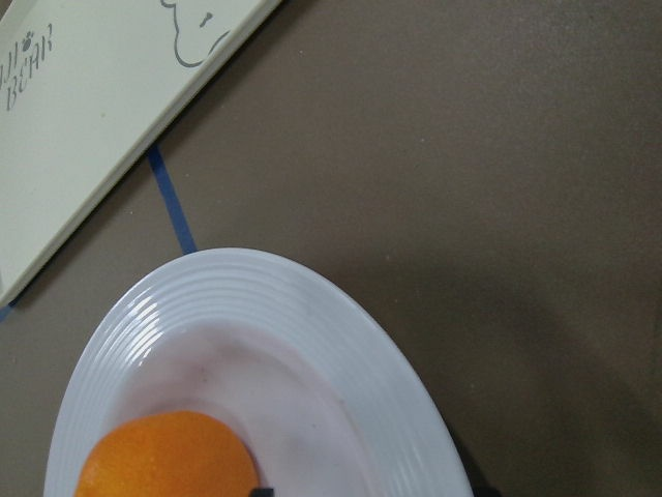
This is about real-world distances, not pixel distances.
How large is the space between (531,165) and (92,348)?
21.3 centimetres

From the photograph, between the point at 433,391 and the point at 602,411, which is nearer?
the point at 602,411

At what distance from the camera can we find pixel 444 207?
0.18 meters

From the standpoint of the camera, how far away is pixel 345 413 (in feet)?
0.52

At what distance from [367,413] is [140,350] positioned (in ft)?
0.39

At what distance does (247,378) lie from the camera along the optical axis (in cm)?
19.9

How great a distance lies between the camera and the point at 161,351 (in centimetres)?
21.2

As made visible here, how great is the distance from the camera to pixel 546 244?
0.526ft

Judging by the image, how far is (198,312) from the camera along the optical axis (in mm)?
202

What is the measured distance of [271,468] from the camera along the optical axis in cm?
18.8

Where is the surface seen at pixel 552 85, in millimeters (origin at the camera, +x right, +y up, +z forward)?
(78, 57, 167)

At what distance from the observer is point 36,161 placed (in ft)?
1.20

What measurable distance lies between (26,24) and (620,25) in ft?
1.49

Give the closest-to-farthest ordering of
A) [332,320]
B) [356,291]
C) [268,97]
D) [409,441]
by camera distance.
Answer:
[409,441] < [332,320] < [356,291] < [268,97]

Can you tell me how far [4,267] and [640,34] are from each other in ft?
1.39

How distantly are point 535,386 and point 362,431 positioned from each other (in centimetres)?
5.8

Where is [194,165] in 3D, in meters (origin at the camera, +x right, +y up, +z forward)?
(-0.076, 0.045, 0.265)

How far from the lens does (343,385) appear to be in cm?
15.8

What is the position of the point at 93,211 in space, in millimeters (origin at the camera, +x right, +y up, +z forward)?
(-157, 23, 315)

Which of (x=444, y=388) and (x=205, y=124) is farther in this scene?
(x=205, y=124)

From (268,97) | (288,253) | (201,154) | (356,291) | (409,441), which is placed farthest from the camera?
(201,154)

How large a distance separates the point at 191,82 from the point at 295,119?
0.247 feet

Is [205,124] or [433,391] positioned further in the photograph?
[205,124]
